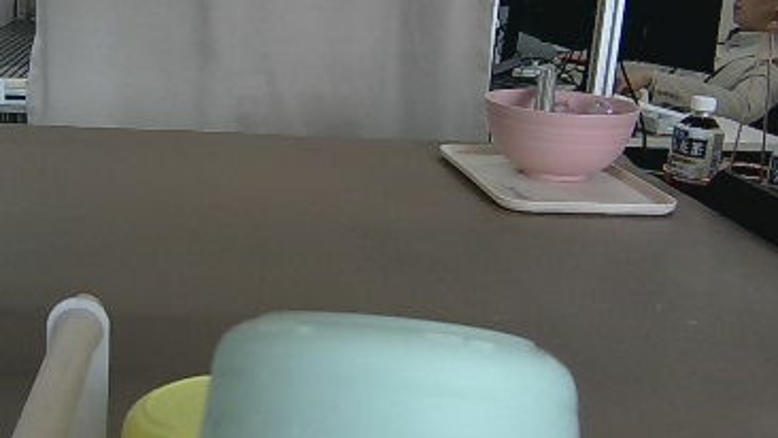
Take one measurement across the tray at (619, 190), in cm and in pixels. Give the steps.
Physical span ≈ 25.0 cm
Opposite edges: (463, 173), (674, 200)
Span in pixels = √((674 − 463)² + (200 − 173)²) = 213 px
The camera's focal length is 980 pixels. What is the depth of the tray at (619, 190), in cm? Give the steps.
Depth = focal length × physical span / span in pixels = 980 × 25.0 / 213 = 115.0 cm
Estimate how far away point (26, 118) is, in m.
2.072
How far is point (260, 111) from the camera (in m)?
2.039
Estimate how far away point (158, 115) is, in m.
2.030
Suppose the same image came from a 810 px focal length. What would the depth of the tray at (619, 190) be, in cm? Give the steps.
Depth = focal length × physical span / span in pixels = 810 × 25.0 / 213 = 95.1 cm
